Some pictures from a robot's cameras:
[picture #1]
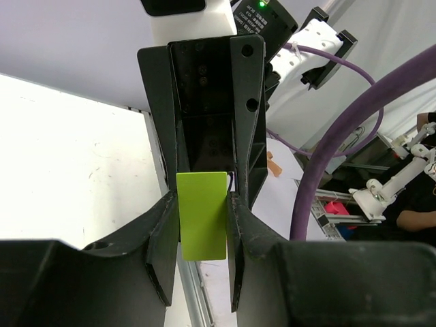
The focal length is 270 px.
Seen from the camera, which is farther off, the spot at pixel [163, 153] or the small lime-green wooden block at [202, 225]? spot at pixel [163, 153]
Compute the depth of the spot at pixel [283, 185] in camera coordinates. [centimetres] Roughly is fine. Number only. 87
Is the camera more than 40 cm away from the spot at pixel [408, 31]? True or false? True
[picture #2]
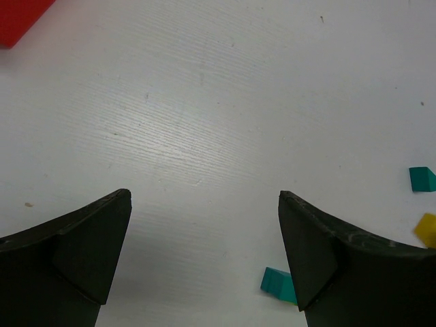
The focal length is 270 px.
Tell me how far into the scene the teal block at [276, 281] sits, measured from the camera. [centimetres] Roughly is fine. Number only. 29
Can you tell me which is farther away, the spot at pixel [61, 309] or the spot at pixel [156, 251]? spot at pixel [156, 251]
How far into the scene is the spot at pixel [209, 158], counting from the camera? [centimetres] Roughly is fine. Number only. 30
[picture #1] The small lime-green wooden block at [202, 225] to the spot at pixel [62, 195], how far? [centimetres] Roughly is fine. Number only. 38
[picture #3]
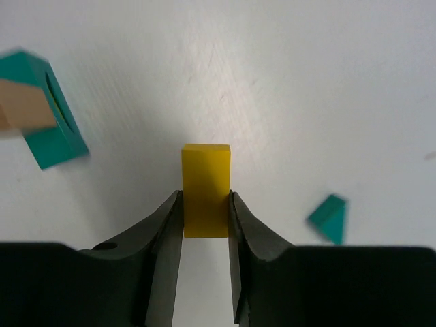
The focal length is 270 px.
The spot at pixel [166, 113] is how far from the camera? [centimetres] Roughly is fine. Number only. 22
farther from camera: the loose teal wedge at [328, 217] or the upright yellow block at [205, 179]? loose teal wedge
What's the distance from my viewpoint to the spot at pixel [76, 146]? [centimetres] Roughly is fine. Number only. 19
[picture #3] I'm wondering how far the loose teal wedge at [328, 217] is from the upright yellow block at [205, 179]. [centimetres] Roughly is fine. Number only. 14
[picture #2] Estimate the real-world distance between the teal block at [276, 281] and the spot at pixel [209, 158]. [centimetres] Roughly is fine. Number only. 15
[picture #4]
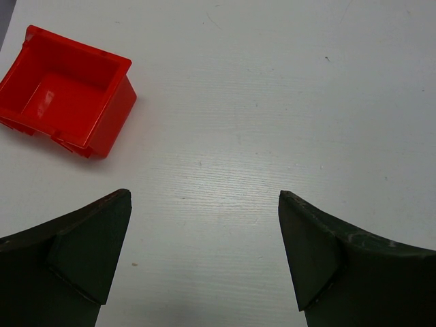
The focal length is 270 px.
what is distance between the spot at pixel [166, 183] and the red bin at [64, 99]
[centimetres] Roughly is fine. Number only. 20
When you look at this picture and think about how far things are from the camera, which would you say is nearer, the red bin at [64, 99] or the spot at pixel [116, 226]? spot at pixel [116, 226]
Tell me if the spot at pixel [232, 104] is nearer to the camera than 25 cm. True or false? False
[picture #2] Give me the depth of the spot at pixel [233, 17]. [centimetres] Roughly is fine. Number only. 32
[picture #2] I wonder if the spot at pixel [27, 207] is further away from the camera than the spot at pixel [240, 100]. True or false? False
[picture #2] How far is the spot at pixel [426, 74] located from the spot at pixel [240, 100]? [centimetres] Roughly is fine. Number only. 32
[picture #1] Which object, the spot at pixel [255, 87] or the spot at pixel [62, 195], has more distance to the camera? spot at pixel [62, 195]
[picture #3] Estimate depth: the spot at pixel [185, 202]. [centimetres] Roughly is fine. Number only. 14
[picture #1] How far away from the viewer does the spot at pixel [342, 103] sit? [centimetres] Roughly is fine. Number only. 112
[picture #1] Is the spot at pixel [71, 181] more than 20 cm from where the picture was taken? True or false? True
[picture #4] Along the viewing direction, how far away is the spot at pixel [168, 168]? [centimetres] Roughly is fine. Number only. 36
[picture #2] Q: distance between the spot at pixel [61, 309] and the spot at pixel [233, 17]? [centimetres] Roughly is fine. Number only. 33
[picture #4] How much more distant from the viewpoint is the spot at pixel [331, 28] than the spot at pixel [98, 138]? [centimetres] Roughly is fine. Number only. 10
